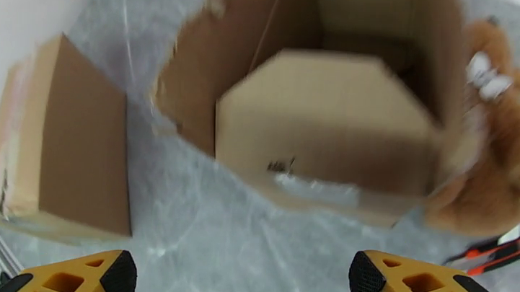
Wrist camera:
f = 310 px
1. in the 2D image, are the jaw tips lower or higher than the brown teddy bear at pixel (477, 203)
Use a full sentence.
The jaw tips are lower in the 2D image.
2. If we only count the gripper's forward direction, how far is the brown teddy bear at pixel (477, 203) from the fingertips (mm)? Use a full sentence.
The fingertips would come level with the brown teddy bear at pixel (477, 203) after a forward move of 84 mm.
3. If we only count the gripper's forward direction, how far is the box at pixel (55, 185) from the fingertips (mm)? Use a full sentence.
The fingertips would come level with the box at pixel (55, 185) after a forward move of 134 mm.
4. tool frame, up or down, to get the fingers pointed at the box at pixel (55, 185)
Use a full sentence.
For pointing at the box at pixel (55, 185), the required vertical shift in the gripper's frame is down.
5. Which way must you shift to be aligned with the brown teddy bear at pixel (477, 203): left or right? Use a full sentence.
Aligning the TCP with the brown teddy bear at pixel (477, 203) requires a shift to the right.
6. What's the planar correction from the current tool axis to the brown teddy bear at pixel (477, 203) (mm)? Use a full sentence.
Aligning the claw with the brown teddy bear at pixel (477, 203) in the gripper frame takes 213 mm to the right and 77 mm down.
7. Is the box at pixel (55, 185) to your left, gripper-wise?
yes
